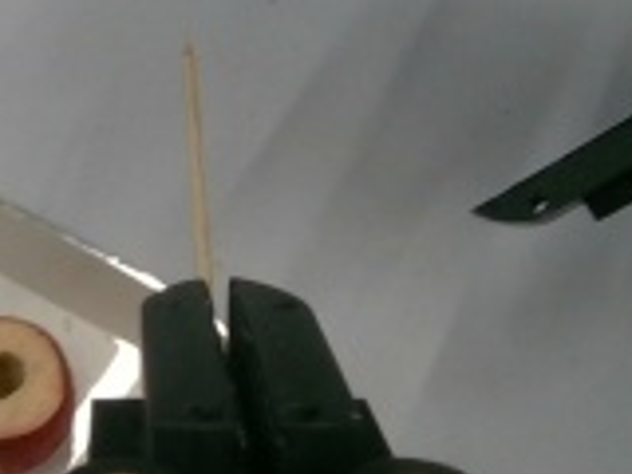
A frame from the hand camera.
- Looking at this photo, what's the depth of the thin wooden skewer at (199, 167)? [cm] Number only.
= 22.5
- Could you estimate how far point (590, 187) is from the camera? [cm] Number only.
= 18.0
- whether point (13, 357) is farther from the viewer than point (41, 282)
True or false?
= false
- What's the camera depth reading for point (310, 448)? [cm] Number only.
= 7.5
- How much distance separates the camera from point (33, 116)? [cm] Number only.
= 22.5
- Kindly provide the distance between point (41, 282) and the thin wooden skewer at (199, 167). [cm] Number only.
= 5.6
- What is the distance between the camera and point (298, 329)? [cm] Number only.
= 9.2
